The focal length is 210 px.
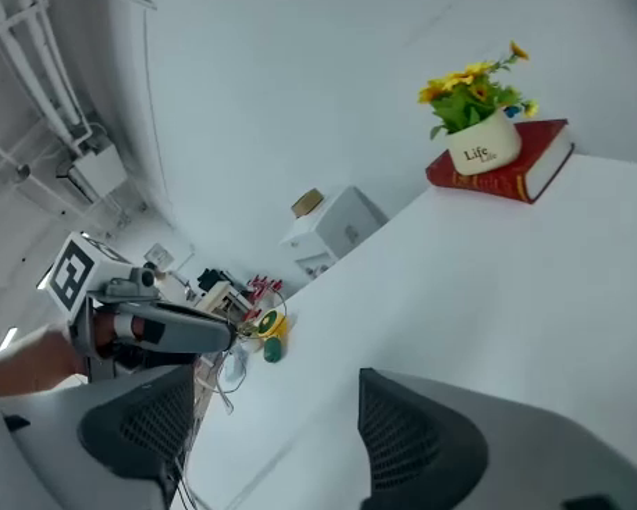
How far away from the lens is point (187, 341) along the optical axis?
0.467 ft

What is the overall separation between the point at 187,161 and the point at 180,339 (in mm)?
1922

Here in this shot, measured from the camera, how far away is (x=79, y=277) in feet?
0.353

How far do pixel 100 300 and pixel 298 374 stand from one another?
327mm

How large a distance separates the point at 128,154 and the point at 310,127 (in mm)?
3494

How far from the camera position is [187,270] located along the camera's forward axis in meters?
4.569

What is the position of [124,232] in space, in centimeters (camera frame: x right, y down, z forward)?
(-467.8, -62.7, 376.9)

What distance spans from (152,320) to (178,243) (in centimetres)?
553.7

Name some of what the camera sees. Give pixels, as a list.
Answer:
- glasses (228,367)

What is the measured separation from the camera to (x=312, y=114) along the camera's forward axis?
2.349 feet

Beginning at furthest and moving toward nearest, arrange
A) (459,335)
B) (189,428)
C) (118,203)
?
1. (118,203)
2. (459,335)
3. (189,428)

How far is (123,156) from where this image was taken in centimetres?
241.6

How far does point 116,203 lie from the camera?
3007 mm

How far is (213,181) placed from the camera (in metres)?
1.527

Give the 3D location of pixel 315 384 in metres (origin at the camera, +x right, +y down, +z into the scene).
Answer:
(0.001, 0.207, 0.305)

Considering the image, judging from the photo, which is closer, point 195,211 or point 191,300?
point 195,211

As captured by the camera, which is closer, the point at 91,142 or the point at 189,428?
the point at 189,428

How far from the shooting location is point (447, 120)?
0.323m
